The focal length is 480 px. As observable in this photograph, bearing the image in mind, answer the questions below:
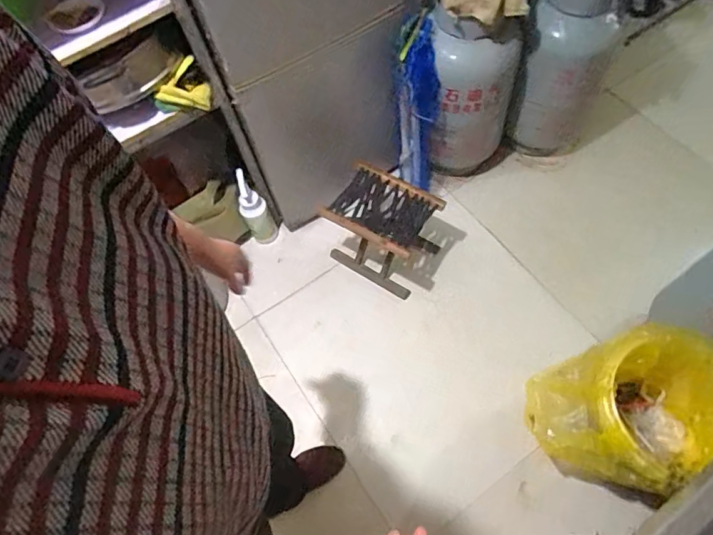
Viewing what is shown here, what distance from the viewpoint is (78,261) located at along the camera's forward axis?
243 mm

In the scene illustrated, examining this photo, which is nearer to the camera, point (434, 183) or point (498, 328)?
point (498, 328)

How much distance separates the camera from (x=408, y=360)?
1.485 meters

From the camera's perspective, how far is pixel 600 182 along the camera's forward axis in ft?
5.529

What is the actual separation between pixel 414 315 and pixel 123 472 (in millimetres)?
1307

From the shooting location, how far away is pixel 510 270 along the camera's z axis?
159.0cm

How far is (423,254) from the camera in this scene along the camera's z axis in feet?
5.113

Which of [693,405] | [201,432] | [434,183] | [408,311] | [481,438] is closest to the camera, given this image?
[201,432]

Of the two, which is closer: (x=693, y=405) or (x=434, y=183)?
(x=693, y=405)

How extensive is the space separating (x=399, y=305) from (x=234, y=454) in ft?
3.924

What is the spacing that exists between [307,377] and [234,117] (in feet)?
2.489

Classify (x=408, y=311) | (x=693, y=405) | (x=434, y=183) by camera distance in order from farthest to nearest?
(x=434, y=183), (x=408, y=311), (x=693, y=405)

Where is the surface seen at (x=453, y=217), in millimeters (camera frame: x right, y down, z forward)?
(336, -171, 1640)

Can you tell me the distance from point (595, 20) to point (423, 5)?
456mm

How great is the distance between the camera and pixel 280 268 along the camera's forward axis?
1608 millimetres

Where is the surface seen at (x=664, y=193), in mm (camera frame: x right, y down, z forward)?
(1051, -252, 1613)

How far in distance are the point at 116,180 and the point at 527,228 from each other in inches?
61.82

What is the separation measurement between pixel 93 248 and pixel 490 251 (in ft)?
4.917

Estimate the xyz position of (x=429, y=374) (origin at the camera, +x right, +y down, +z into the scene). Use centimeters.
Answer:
(22.7, 32.8, 145.9)

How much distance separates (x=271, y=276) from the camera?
5.283 ft

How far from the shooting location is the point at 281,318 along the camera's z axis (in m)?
1.550

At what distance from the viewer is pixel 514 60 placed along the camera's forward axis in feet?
4.286
